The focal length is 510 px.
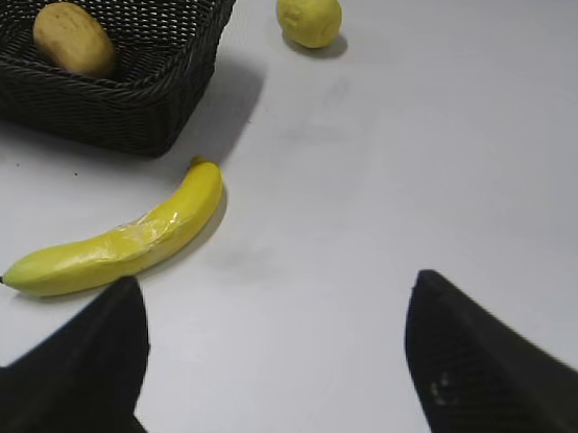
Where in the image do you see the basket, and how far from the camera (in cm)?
(162, 88), 37.7 cm

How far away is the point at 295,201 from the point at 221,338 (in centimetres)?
13.2

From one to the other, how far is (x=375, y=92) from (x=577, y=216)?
0.214 meters

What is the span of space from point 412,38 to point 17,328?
473 mm

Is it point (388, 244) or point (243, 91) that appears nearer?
point (388, 244)

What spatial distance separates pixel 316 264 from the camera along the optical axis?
0.393 m

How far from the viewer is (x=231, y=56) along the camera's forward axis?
55.1cm

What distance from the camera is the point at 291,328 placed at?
36.2 centimetres

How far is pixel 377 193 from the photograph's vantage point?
1.424ft

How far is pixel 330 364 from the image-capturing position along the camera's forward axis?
0.346 meters

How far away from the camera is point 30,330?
14.31 inches

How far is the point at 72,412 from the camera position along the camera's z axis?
0.083 metres

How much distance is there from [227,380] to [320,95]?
0.968ft

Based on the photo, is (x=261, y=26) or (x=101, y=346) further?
(x=261, y=26)

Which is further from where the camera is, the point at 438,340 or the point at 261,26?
the point at 261,26

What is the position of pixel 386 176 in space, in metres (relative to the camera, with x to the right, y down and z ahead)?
(0.085, -0.034, 0.445)

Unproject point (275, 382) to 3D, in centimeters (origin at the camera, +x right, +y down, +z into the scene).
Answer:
(-0.9, 10.9, 33.9)

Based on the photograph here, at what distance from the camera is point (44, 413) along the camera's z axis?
7.4 centimetres
